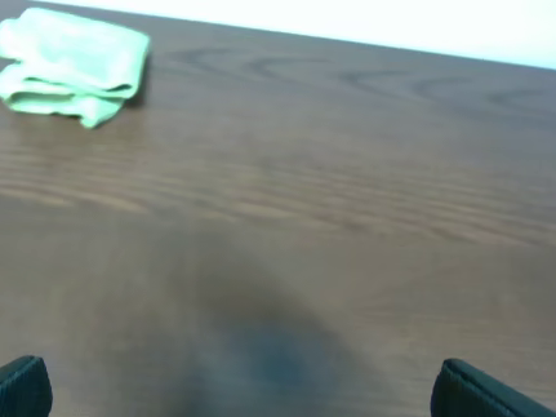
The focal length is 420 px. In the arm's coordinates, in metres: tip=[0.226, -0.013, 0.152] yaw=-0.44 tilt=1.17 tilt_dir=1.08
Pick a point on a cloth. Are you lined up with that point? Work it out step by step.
Cloth: pixel (72, 76)
Going straight down, the gripper lands: below the picture
Error right in the picture ≈ -0.135 m
Error up in the picture ≈ 0.313 m
Picture right, in the arm's axes = (cos(yaw), sin(yaw)) = (cos(-0.44), sin(-0.44)) = (0.905, -0.426)
Picture up, in the arm's axes = (-sin(yaw), cos(yaw)) = (0.426, 0.905)
Move = error right · picture right + error up · picture up = -0.135 · (0.905, -0.426) + 0.313 · (0.426, 0.905) = (0.011, 0.341) m
Target = tip + move = (0.226, -0.013) + (0.011, 0.341) = (0.237, 0.328) m
Distance to move = √(0.011² + 0.341²) = 0.341 m
Lined up (within 0.02 m)? 0.341 ≥ 0.02, so no
